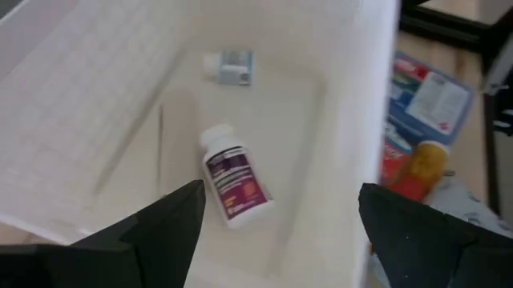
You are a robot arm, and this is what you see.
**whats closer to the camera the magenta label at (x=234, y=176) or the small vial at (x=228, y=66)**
the magenta label

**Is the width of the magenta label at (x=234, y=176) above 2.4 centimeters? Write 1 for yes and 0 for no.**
1

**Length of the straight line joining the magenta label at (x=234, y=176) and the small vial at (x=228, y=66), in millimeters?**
212 millimeters

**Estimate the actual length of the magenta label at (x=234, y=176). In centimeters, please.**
7.6 centimeters

